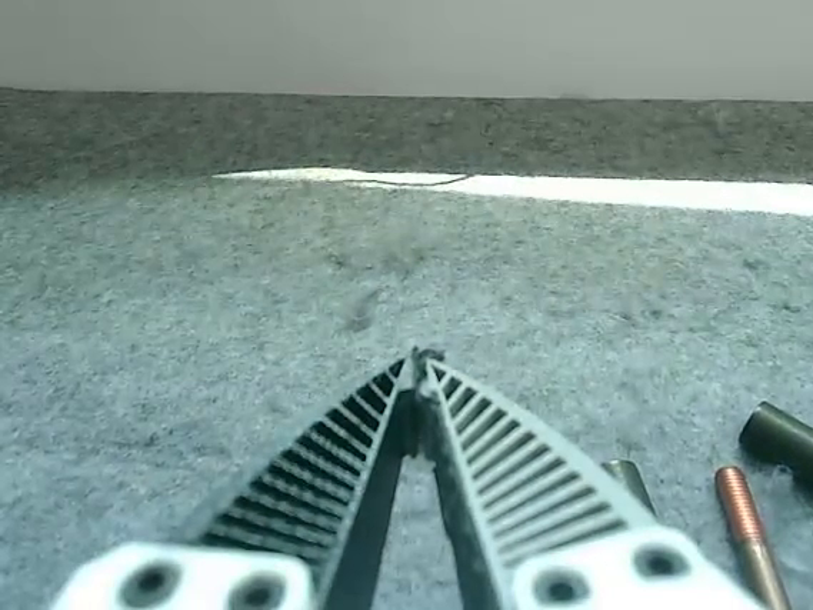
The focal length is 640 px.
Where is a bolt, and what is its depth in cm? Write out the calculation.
Pixel: (747, 532)
Opposite edges: (732, 546), (764, 535)
Size in pixels = √((764 - 732)² + (546 - 535)²) = 34 px
True size ≈ 1.0 cm
Distance = focal length · true size / size in pixels = 640 · 1.0 / 34 = 18.8 cm
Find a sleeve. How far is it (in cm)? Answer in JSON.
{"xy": [797, 447], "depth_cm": 22.0}
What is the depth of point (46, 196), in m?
0.38
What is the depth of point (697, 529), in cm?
21.3
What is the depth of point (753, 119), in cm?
42.2
